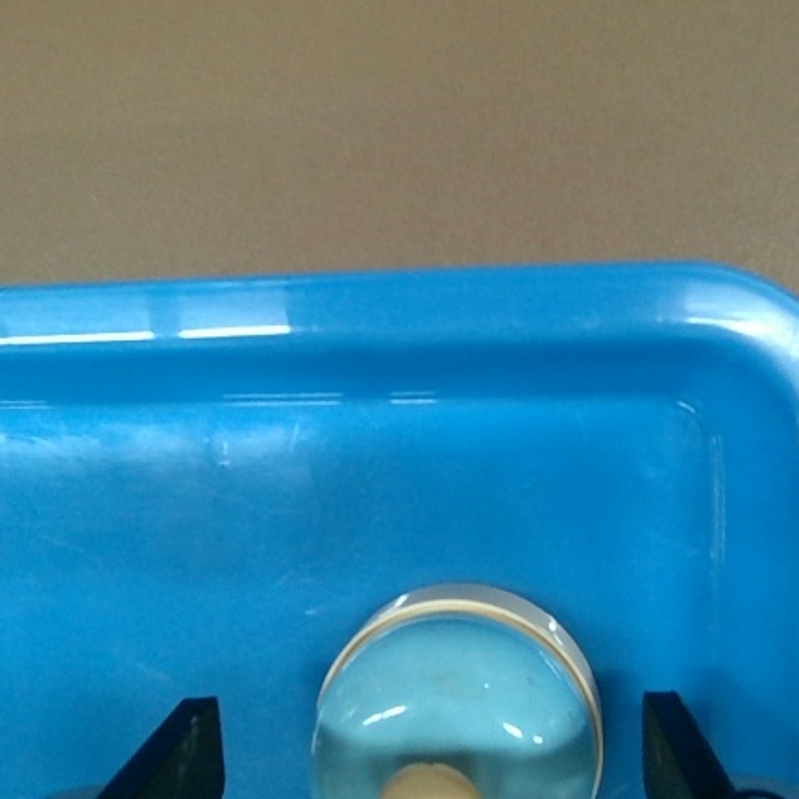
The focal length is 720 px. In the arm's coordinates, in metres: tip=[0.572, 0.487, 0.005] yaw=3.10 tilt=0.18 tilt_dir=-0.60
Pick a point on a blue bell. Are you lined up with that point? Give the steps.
Blue bell: at (452, 737)
Going straight down, the gripper lands at: (432, 707)
Offset right in the image ≈ 0.011 m
Offset up in the image ≈ 0.007 m, ignoring height (the point only appears below the landing spot because of the viewpoint)
Image right, in the arm's axes = (cos(yaw), sin(yaw)) = (cos(3.10), sin(3.10)) = (-0.999, 0.042)
Image up, in the arm's axes = (-sin(yaw), cos(yaw)) = (-0.042, -0.999)
Move = offset right × image right + offset up × image up = 0.011 × (-0.999, 0.042) + 0.007 × (-0.042, -0.999) = (-0.011, -0.007) m
Target = tip + move = (0.572, 0.487) + (-0.011, -0.007) = (0.561, 0.480) m
Length of the move = √((-0.011)² + (-0.007)²) = 0.013 m
Lined up (within 0.02 m)? 0.013 < 0.02, so yes
